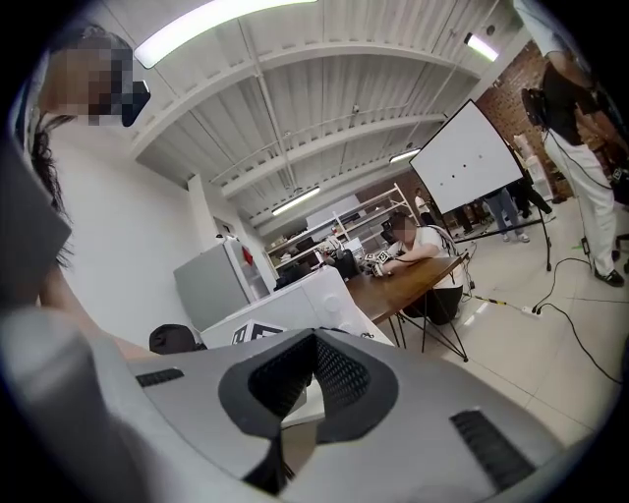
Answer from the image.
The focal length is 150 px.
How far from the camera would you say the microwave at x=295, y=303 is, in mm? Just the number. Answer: 345
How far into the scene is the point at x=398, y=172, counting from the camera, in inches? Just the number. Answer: 159.1
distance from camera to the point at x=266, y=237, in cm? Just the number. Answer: 411.5
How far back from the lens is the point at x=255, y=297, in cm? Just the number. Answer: 95.6
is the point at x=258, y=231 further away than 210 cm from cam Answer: Yep.
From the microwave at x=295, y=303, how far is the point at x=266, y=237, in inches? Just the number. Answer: 159.5
